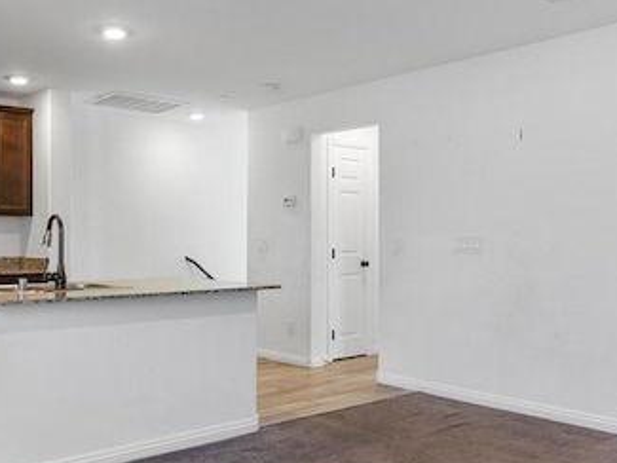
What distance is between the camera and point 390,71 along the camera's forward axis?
17.3 feet

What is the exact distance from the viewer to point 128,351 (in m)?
3.35

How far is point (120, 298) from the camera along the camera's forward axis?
3.25 meters

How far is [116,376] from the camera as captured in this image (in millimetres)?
3296

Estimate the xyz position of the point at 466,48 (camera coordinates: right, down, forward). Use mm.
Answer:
(1036, -1244, 4730)

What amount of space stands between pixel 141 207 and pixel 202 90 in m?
1.61

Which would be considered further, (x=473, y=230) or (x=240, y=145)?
(x=240, y=145)

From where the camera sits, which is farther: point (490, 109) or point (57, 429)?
point (490, 109)

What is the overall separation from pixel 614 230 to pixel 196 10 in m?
2.84

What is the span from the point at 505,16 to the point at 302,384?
10.0 ft

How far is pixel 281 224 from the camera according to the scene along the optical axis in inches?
250

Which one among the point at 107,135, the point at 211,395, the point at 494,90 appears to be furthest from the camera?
the point at 107,135

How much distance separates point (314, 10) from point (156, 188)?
3475 mm

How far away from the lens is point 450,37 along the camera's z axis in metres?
4.45

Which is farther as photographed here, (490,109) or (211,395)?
(490,109)

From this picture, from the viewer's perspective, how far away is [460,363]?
16.6ft

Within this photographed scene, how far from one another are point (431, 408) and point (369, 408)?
43 centimetres

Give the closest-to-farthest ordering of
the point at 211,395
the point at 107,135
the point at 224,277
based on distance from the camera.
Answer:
1. the point at 211,395
2. the point at 107,135
3. the point at 224,277

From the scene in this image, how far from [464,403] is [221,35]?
10.1 ft

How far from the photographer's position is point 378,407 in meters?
4.72

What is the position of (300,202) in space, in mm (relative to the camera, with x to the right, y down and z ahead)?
(-95, -271, 6170)

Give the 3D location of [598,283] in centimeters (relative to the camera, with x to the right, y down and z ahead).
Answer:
(174, 33, 441)

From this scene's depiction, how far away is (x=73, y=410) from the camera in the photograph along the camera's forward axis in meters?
3.11
